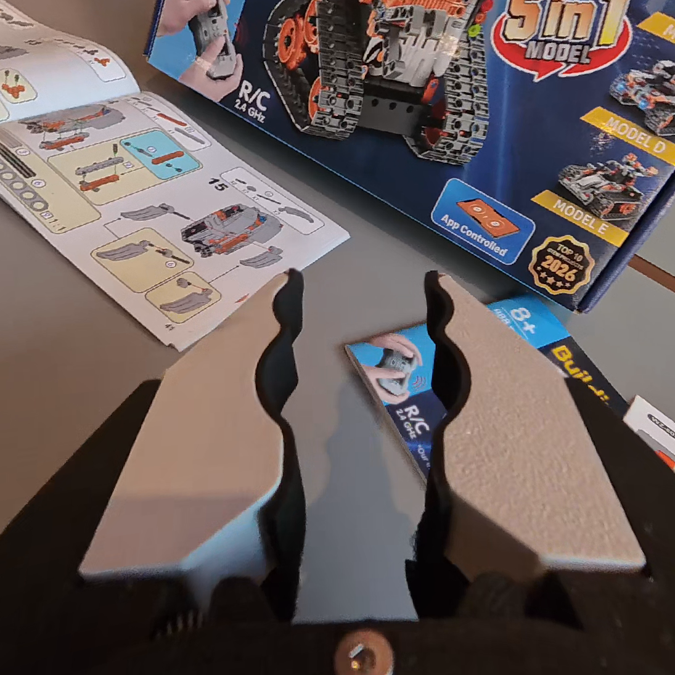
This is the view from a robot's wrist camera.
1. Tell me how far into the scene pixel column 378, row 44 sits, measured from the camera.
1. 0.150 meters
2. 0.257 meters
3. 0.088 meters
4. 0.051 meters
2
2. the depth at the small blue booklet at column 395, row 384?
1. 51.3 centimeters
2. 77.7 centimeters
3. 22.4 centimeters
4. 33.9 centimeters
3
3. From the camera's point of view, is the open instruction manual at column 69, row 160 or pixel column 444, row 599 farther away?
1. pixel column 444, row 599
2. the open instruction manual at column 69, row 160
2
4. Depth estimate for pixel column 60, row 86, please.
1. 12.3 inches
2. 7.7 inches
1
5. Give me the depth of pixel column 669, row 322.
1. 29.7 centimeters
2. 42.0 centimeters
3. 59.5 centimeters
1
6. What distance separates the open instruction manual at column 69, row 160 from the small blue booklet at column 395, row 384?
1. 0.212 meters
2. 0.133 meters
1
